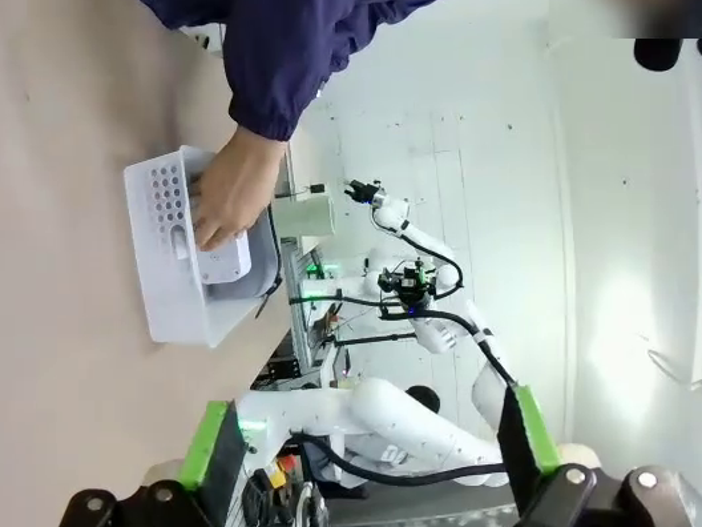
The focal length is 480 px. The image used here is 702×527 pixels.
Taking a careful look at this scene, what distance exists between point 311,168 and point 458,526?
324.6cm

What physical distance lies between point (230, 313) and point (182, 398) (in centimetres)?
12.8

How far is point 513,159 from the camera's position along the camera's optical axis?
12.651ft

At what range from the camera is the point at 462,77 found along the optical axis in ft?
12.659

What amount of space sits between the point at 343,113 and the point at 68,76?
3889 mm

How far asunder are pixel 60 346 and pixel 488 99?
4048mm

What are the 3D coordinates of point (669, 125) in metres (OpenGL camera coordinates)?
(1.744, 0.764, -2.163)

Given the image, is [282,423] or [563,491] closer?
[563,491]

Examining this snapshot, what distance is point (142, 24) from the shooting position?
0.533 meters

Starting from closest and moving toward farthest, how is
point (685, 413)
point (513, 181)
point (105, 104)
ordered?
point (105, 104) → point (685, 413) → point (513, 181)

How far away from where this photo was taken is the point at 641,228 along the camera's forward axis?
8.610 feet

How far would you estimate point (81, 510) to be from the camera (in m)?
0.076

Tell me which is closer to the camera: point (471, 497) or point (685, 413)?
point (685, 413)

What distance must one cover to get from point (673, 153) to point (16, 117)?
110.04 inches

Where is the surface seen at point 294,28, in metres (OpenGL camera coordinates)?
(-0.054, 0.228, -0.428)

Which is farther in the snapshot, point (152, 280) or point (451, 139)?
point (451, 139)

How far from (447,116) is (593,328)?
212.5 centimetres

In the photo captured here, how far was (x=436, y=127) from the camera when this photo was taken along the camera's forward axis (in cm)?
396.3

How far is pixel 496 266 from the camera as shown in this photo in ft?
13.138

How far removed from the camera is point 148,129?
21.46 inches

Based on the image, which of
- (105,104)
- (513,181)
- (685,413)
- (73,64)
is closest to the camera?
(73,64)

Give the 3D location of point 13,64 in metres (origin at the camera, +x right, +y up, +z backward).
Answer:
(-0.270, 0.162, -0.297)

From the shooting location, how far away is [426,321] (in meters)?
1.274
